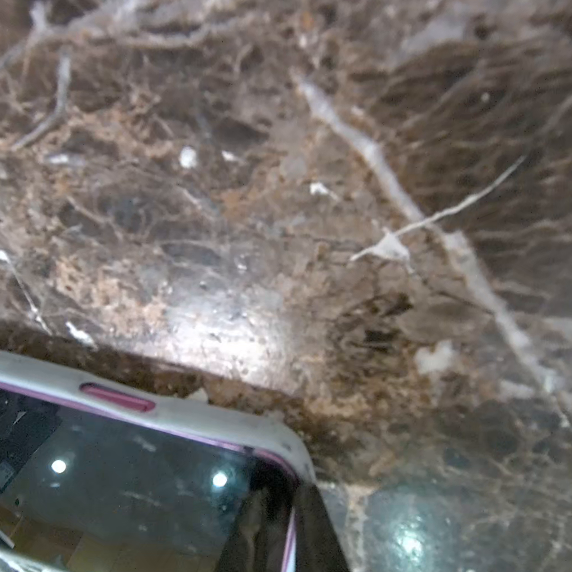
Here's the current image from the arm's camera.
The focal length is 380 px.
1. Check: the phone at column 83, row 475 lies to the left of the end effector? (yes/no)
yes
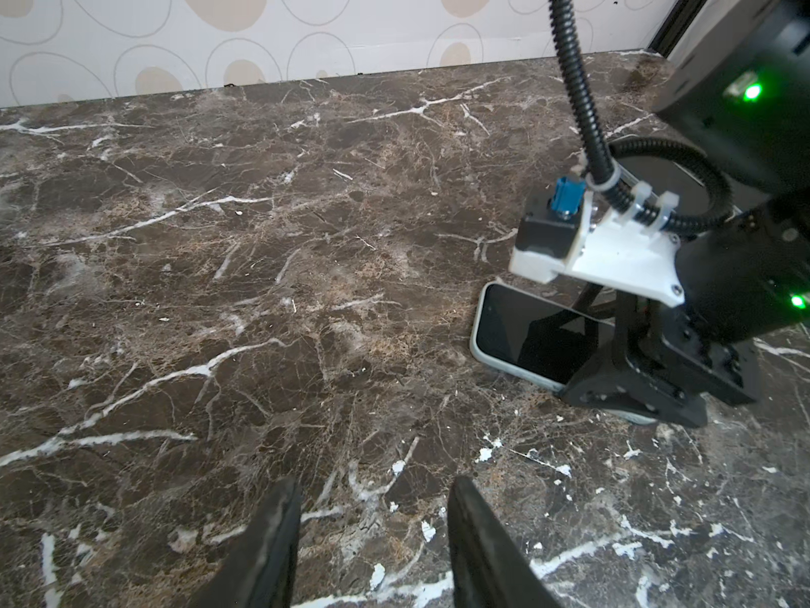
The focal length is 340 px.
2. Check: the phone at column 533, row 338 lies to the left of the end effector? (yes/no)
no
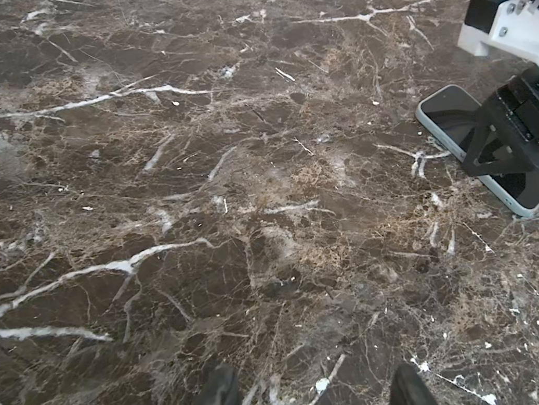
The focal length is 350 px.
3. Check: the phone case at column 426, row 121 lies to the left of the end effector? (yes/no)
no
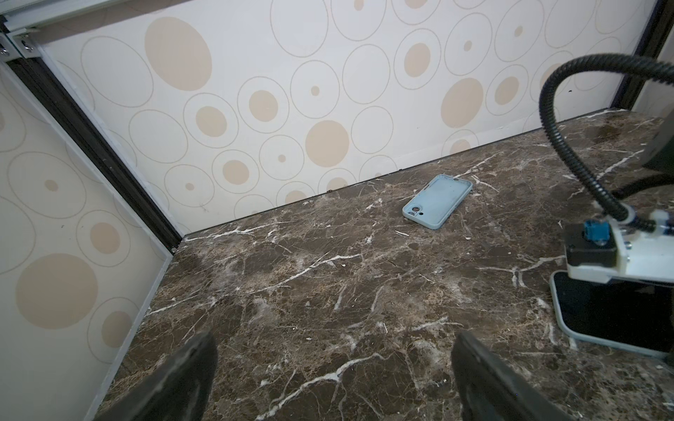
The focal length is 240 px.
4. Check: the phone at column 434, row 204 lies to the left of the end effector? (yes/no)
no
